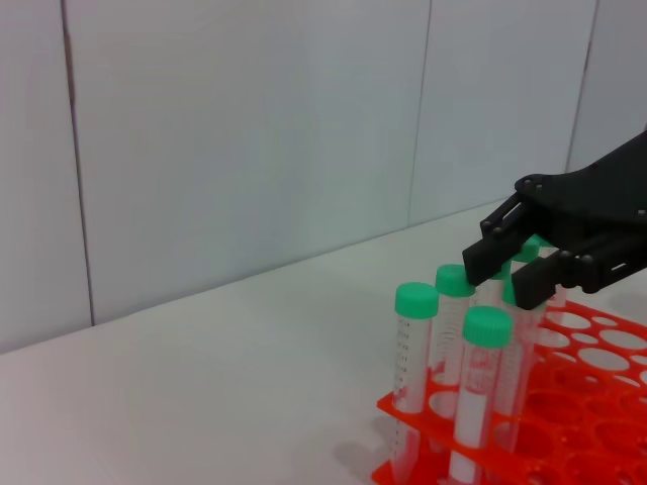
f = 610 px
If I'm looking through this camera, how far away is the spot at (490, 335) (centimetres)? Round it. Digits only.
29
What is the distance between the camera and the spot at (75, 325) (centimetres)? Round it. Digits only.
49
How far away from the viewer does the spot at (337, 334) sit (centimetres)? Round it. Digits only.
51
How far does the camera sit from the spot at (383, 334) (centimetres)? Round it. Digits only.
51
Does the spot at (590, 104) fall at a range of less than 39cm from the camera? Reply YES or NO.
NO.
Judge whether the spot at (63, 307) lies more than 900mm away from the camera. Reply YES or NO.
NO.
